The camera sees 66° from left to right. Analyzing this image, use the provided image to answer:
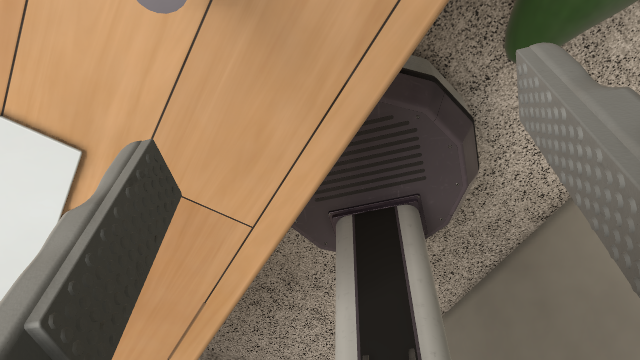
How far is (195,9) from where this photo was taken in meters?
0.494

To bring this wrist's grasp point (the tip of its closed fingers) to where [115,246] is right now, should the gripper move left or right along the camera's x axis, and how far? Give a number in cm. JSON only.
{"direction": "left", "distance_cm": 5.2}

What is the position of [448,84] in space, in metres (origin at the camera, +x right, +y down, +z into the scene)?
(0.313, -0.233, 1.209)

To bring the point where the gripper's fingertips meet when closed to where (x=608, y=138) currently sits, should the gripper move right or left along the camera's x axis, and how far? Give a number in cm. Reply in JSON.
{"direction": "right", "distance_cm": 4.9}

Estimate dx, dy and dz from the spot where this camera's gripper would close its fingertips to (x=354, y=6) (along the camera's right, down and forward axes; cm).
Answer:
(3.0, -15.6, 34.3)

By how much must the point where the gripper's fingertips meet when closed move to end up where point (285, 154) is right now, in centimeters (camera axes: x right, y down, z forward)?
(-4.5, -1.5, 44.2)

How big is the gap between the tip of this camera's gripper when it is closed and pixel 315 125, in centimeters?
42.2

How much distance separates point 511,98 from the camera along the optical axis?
131.5cm

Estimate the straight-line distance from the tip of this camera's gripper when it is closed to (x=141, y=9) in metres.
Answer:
0.425

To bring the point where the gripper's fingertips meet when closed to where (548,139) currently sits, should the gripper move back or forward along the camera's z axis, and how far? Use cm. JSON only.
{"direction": "back", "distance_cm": 2.8}

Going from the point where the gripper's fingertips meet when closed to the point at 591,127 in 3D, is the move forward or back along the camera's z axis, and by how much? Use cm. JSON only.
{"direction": "back", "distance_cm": 5.1}

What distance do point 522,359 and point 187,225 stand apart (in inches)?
44.65

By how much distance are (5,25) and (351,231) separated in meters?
0.810

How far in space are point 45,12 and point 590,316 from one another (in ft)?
4.345

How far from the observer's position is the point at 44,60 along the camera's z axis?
52.9cm

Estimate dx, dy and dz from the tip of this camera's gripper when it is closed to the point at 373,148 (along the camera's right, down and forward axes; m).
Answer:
(0.117, -0.056, 0.976)

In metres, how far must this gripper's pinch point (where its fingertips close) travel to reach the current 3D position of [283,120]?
0.422

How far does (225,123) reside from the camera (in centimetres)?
56.6

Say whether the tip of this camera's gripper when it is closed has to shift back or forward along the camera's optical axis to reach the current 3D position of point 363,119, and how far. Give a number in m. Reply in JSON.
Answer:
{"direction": "forward", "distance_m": 0.415}

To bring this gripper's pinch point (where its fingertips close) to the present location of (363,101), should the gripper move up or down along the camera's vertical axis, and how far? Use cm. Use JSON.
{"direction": "up", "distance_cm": 7.2}
